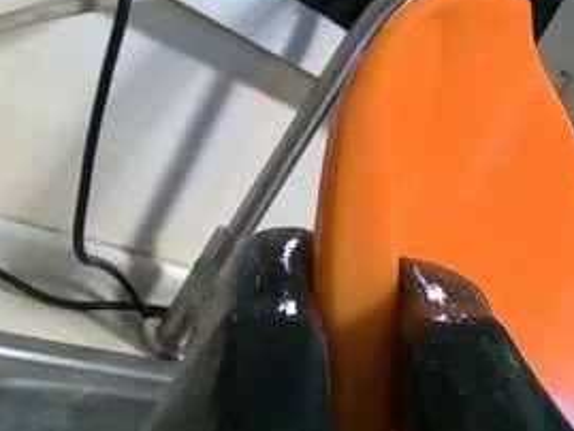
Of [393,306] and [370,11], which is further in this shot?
[370,11]

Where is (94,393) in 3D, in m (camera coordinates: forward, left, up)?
(0.475, 0.106, -0.099)

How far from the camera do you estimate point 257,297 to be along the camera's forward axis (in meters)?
0.082

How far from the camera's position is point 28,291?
518 mm

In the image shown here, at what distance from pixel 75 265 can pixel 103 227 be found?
3.3cm

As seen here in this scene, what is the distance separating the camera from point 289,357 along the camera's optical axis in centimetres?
7.3

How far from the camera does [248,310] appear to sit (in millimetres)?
80

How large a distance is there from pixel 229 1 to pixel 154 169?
12.7 centimetres

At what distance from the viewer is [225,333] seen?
0.077m

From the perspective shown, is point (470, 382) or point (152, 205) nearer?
point (470, 382)

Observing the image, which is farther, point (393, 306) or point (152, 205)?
point (152, 205)

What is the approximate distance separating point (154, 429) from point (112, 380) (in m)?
0.433

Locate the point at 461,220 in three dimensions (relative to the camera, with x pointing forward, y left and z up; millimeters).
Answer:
(152, -30, -1)

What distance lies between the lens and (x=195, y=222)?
0.610 m

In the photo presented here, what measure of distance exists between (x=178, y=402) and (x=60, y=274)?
49.2 cm

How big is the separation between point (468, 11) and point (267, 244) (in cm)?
7.3

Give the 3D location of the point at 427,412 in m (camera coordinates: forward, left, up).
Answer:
(0.071, -0.011, -0.016)

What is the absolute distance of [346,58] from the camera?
52.8 centimetres

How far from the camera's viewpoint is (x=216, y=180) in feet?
1.974

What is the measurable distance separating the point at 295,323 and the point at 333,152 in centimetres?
2.6

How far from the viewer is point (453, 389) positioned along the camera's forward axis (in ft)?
0.234
